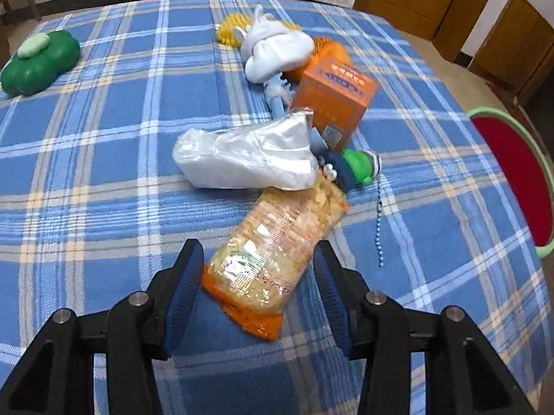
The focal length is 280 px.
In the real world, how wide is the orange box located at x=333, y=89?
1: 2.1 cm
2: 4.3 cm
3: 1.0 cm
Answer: 2
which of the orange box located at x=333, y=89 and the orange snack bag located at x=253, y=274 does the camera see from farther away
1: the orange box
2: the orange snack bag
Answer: 1
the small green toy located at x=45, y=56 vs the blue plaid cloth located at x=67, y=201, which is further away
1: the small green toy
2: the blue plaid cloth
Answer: 1
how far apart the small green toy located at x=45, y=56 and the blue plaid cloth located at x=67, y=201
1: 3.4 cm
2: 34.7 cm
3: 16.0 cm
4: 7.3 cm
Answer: 3
